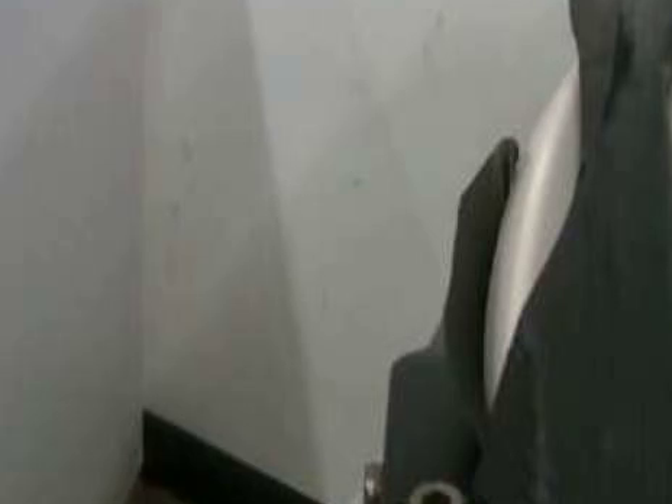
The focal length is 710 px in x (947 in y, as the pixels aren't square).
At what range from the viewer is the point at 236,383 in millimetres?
418

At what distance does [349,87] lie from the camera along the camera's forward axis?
0.925 feet

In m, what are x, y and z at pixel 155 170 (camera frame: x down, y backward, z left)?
(-0.027, -0.339, 0.080)

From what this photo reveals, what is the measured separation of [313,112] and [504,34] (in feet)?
0.275

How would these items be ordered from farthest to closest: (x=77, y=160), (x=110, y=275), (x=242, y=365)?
(x=242, y=365), (x=110, y=275), (x=77, y=160)

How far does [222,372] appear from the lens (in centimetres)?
41.6

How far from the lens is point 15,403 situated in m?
0.260

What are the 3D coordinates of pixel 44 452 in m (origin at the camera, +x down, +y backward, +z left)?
(0.062, -0.302, 0.118)

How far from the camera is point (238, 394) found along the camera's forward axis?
425 mm

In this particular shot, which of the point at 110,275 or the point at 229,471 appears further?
the point at 229,471

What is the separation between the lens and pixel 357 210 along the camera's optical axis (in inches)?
12.41

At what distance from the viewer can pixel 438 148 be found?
0.281 metres

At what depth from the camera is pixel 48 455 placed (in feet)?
1.005

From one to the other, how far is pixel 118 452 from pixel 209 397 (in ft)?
0.182

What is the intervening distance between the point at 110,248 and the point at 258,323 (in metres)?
0.093

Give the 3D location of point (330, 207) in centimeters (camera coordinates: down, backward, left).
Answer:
(-1.4, -31.9, 0.1)

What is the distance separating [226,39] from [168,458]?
258 mm

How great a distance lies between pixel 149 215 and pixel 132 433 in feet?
0.438

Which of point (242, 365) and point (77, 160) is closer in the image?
point (77, 160)

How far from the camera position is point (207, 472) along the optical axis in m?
0.475

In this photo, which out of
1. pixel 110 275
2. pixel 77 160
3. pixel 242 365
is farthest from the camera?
pixel 242 365

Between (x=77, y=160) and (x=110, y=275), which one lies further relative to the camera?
(x=110, y=275)

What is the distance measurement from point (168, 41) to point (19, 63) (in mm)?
101
